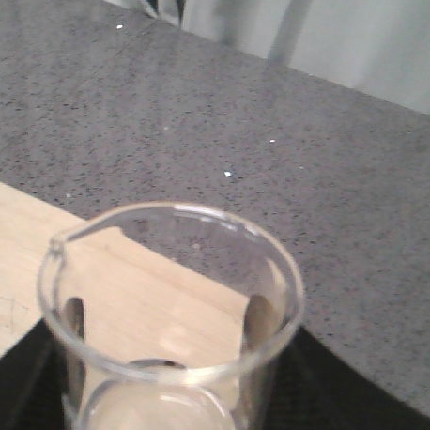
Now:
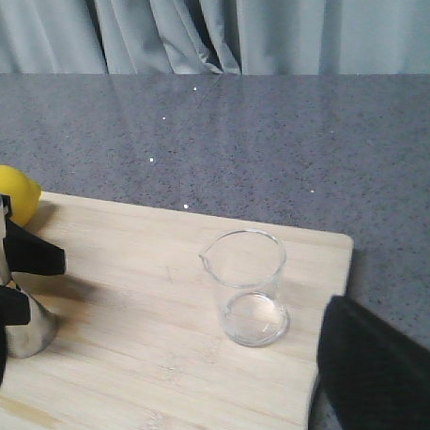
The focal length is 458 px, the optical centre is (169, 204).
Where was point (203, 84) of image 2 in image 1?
[130, 23]
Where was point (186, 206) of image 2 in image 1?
[69, 195]
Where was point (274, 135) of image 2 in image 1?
[204, 124]
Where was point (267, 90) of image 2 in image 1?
[206, 60]
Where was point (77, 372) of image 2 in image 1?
out of view
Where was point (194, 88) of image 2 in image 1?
[118, 26]
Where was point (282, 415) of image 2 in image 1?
out of view
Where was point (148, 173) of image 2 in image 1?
[28, 128]
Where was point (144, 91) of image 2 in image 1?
[52, 7]
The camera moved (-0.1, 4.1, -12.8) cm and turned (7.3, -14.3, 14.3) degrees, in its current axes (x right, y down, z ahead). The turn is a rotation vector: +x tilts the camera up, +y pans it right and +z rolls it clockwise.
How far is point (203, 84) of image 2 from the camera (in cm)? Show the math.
In image 1: (130, 23)
Lens distortion: small
Without the rotation = (130, 23) rotated by (-7.3, 14.3, -14.3) degrees = (208, 88)
Disparity in x = 208 − 203 = 5 px, too small to triangulate
Estimated depth ≈ 67.1 cm
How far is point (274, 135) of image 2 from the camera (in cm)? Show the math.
In image 1: (204, 124)
Lens distortion: small
Without the rotation = (204, 124) rotated by (-7.3, 14.3, -14.3) degrees = (306, 160)
Disparity in x = 306 − 274 = 32 px
Pixels from centre = 306 − 169 = 137 px
Depth = (focal length × move right − pixels from centre × move ahead) ÷ disparity = (458 × (-0.1) − 137 × (-12.8)) ÷ 32 = (-45.8 − (-1753.6)) ÷ 32 = 1707.8 ÷ 32 = 53.4 cm
